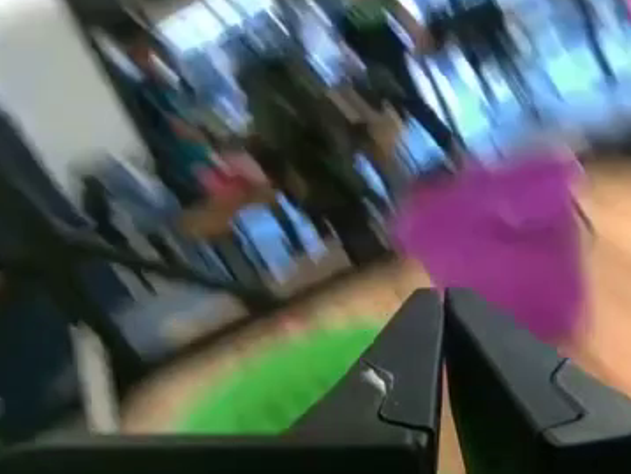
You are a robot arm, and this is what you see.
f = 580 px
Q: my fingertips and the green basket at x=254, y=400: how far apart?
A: roughly 305 millimetres
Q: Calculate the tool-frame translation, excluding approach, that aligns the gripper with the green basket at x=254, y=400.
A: left by 107 millimetres, down by 188 millimetres
